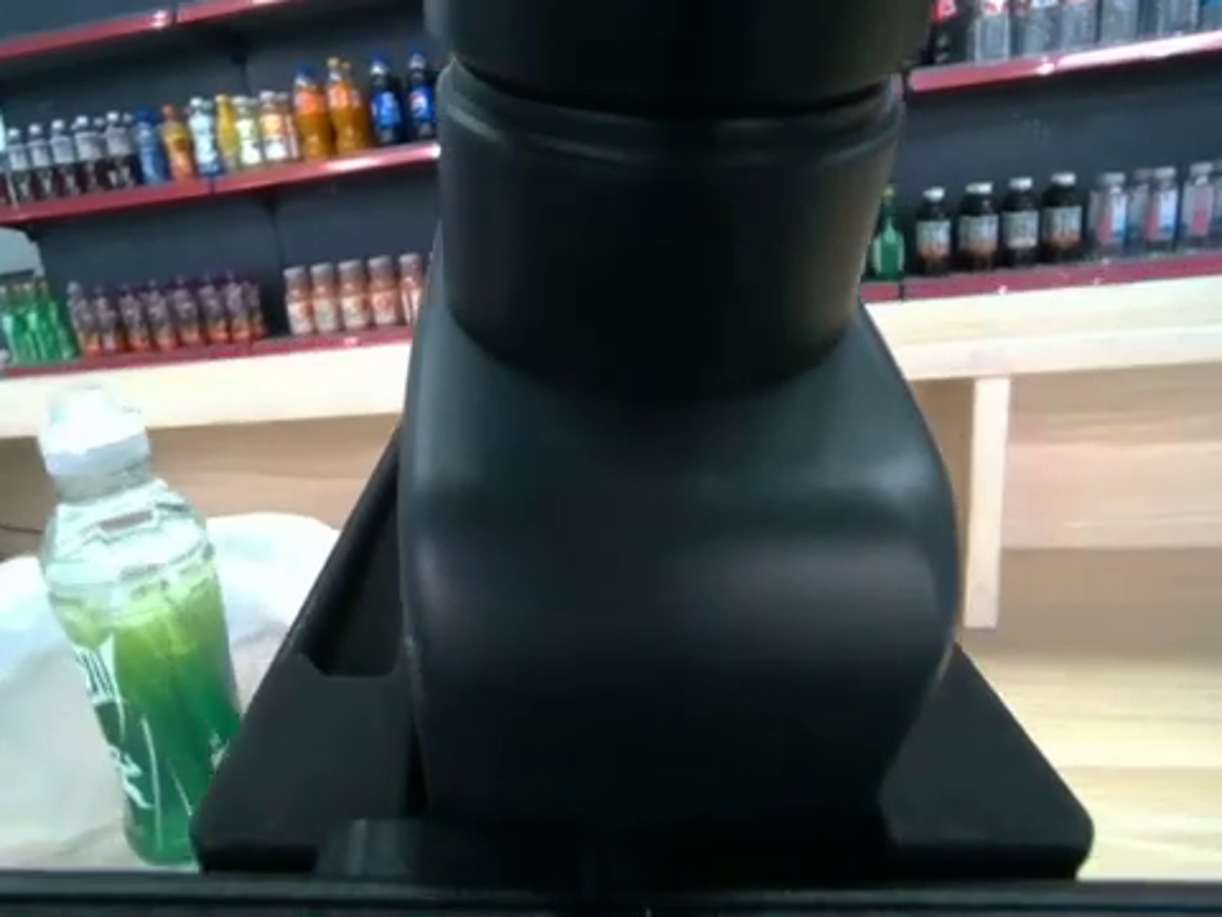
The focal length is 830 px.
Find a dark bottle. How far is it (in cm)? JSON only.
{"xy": [1019, 215], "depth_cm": 180.1}
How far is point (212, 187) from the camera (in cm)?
204.3
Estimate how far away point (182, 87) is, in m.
2.130
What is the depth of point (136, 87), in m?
2.145
